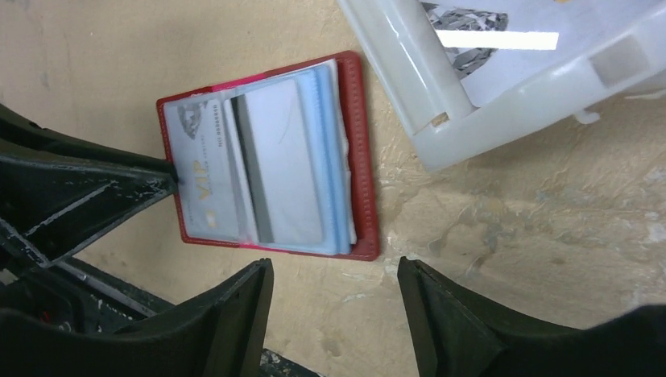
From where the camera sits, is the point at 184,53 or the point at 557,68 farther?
the point at 184,53

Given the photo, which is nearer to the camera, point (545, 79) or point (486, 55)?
point (545, 79)

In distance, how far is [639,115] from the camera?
11.8cm

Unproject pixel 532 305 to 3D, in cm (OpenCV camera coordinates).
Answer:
(8.6, 5.1, 14.7)

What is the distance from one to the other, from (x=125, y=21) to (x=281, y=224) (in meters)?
0.195

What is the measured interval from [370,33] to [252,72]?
100mm

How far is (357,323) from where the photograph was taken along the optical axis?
0.648ft

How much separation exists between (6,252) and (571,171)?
281mm

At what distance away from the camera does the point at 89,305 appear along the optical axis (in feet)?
1.202

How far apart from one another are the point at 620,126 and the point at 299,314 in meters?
0.188

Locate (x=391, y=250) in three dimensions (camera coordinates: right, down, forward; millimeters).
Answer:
(30, 32, 177)

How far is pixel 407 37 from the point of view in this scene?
0.111 metres

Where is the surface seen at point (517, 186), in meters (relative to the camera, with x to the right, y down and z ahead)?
(0.076, -0.001, 0.142)

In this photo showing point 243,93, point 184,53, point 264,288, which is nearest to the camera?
point 264,288

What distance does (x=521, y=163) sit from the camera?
0.459 ft

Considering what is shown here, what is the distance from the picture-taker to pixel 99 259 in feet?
1.131

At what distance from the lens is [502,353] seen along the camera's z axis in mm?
62

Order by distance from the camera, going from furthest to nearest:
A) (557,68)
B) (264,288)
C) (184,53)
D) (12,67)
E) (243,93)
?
(12,67) → (184,53) → (243,93) → (264,288) → (557,68)

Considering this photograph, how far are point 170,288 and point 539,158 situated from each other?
0.924 feet

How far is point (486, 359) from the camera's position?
2.72 inches

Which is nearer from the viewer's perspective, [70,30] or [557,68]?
[557,68]

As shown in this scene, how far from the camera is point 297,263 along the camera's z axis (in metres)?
0.212

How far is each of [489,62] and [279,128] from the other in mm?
107
